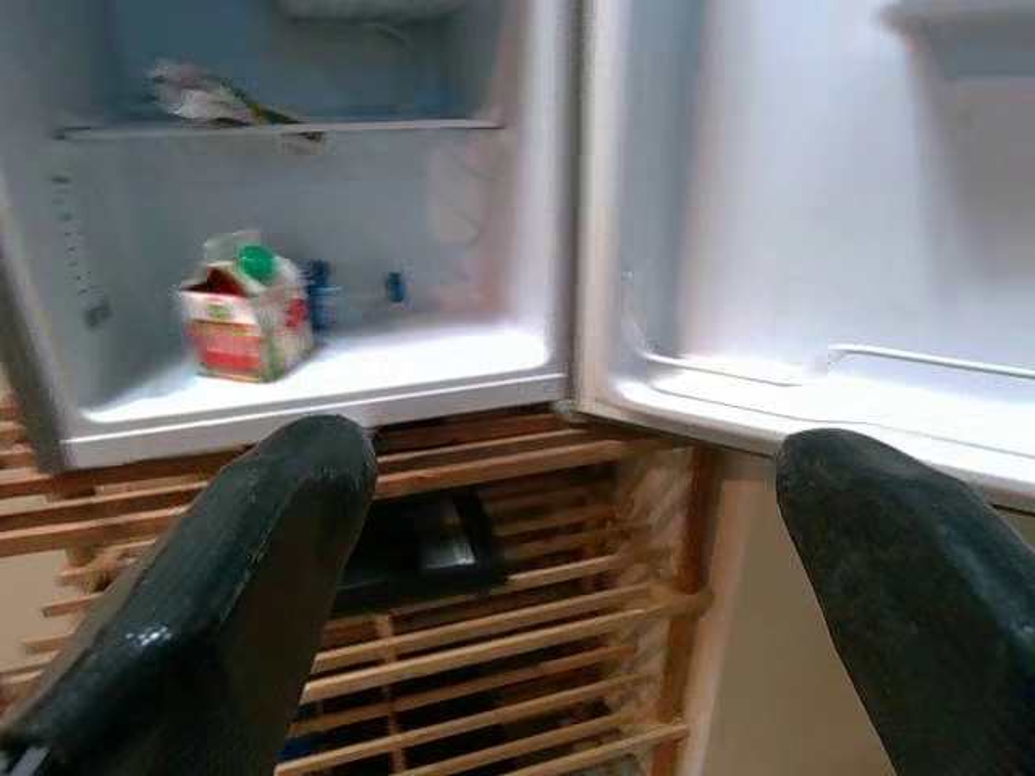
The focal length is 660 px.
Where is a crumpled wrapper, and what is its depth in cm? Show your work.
Position in the image: (202, 99)
Edge pixels: (212, 124), (231, 83)
Apparent size = √((231 − 212)² + (124 − 83)²) = 45 px
Real size ≈ 3.3 cm
Depth = focal length × real size ÷ apparent size = 660 × 3.3 ÷ 45 = 48.4 cm
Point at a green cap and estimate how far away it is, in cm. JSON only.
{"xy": [256, 262], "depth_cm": 50.7}
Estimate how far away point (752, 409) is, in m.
0.402
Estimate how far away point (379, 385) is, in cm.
52.1
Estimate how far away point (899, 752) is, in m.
0.073
